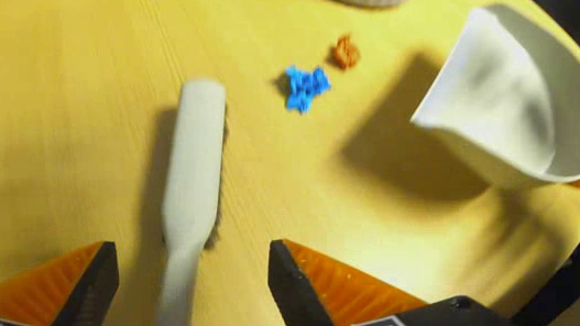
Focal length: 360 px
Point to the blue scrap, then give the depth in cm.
305,86, 33 cm
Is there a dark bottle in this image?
Nope
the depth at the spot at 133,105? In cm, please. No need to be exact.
31
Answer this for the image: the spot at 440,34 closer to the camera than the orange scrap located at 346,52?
Nope
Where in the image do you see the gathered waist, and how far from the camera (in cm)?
Can't see any gathered waist
